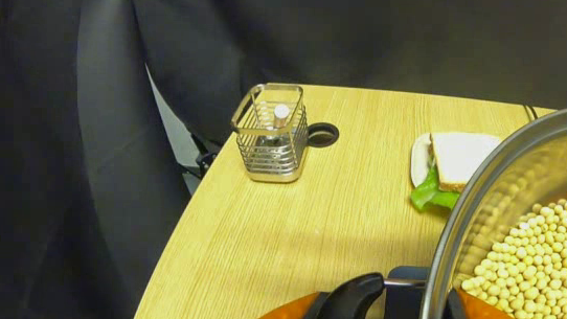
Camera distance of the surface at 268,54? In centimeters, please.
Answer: It's roughly 72.3 cm from the lens.
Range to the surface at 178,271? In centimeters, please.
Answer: 40.6 cm, roughly.
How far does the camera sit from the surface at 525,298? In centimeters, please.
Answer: Roughly 13.1 cm.
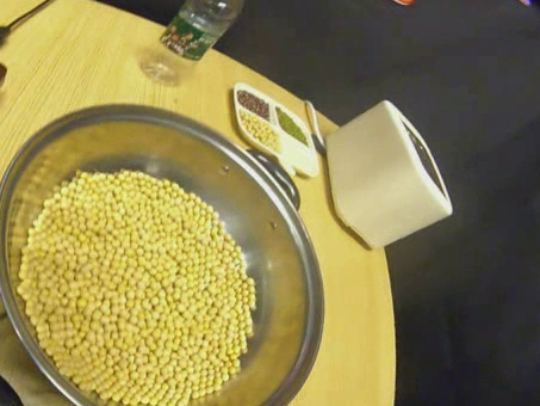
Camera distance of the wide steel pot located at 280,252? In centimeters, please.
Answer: It's roughly 28.3 cm from the lens.
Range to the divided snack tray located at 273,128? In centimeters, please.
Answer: 43.2 cm, roughly.
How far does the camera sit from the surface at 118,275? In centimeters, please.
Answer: Roughly 20.8 cm.
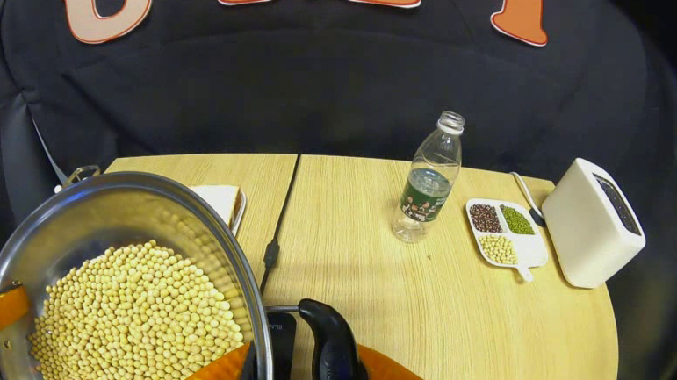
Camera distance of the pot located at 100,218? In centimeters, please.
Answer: It's roughly 17.3 cm from the lens.
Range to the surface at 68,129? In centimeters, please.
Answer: 50.4 cm, roughly.
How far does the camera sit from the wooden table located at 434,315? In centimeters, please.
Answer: Roughly 33.3 cm.
